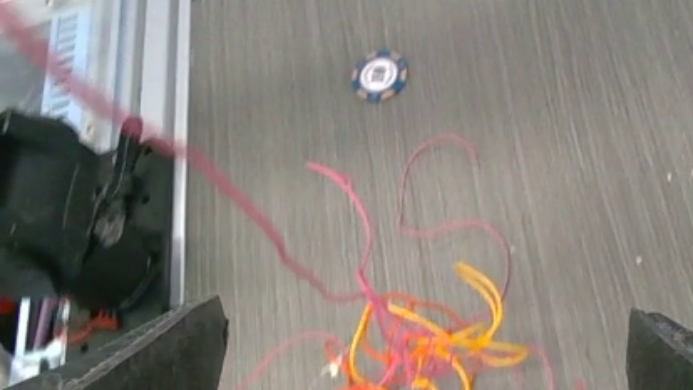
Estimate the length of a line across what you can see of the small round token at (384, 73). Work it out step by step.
Actual span ≈ 4.2 cm
Endpoints: (354, 89), (408, 62)
Span in the image = √((408 − 354)² + (89 − 62)²) = 60 px
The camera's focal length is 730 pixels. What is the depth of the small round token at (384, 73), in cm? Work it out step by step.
Distance from the camera = focal length × actual span / span in the image = 730 × 4.2 / 60 = 51.1 cm
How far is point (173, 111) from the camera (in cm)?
54.1
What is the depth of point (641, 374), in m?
0.138
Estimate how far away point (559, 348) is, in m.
0.407
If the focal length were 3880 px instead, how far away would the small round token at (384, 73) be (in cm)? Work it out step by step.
Distance from the camera = focal length × actual span / span in the image = 3880 × 4.2 / 60 = 271.6 cm
